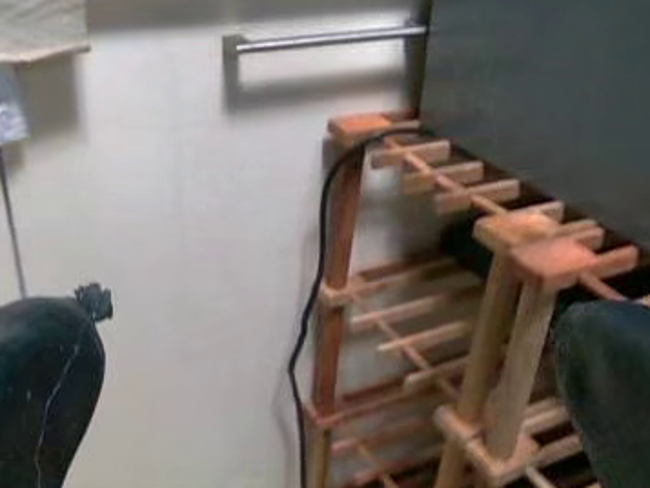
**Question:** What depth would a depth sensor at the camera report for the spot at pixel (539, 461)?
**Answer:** approx. 55.5 cm

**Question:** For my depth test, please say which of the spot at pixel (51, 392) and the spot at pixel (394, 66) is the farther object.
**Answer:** the spot at pixel (394, 66)

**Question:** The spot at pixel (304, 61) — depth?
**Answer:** approx. 61.9 cm

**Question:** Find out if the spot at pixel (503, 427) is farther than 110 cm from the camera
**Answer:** nope

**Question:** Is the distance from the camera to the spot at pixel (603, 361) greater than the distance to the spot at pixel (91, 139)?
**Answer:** nope

